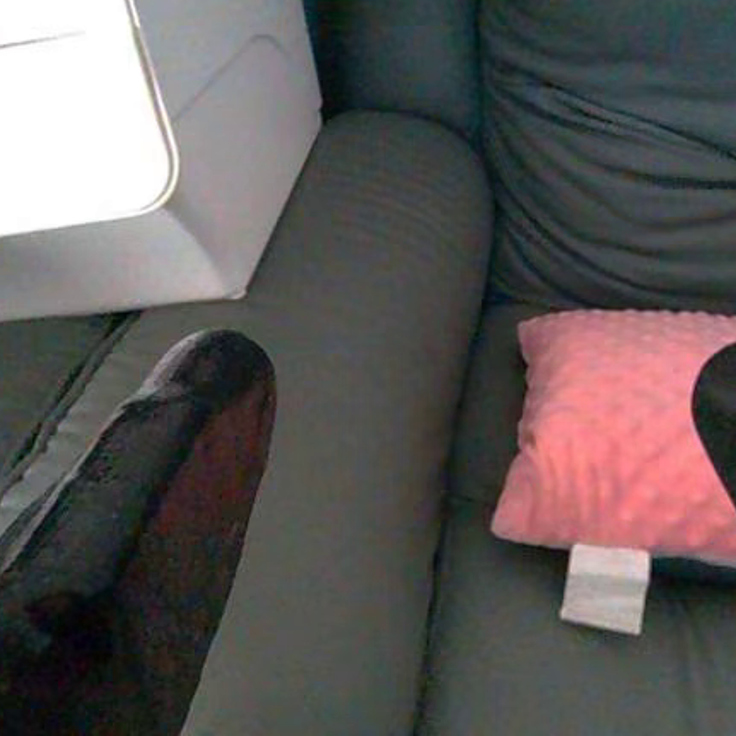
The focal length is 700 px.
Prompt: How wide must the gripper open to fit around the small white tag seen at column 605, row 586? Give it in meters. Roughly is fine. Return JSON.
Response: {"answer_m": 0.05}

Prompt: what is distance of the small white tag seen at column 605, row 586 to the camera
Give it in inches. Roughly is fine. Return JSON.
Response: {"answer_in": 16}

